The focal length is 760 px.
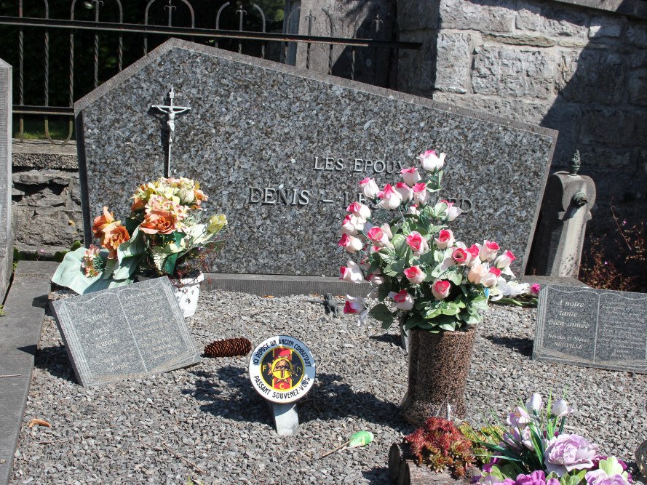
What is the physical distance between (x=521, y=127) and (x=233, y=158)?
189cm

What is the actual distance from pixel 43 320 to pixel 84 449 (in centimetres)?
147

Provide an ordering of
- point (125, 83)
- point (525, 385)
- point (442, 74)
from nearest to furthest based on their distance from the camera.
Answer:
1. point (525, 385)
2. point (125, 83)
3. point (442, 74)

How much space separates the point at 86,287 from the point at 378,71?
3.49m

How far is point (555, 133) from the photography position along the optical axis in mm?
4990

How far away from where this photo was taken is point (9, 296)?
436cm

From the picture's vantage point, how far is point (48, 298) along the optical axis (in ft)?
14.1

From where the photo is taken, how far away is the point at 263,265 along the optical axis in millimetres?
4873

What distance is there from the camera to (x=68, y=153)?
5754 millimetres

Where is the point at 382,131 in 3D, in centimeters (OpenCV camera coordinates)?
(38, -71, 484)

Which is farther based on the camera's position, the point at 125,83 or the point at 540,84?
the point at 540,84

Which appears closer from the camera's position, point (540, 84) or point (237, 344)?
point (237, 344)

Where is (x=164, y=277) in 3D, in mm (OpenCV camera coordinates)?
(-759, 166, 3595)

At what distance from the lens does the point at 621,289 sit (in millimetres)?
5890

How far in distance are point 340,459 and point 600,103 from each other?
438 cm

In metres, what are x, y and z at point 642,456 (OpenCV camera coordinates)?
(1.17, 0.78, 2.77)

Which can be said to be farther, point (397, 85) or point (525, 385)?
point (397, 85)

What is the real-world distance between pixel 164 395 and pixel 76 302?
59 cm

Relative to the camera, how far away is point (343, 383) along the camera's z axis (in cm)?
343

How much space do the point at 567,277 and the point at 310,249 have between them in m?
1.84

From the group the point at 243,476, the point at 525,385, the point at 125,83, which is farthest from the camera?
the point at 125,83

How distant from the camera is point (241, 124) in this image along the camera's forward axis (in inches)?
185

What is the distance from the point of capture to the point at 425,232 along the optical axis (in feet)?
9.72
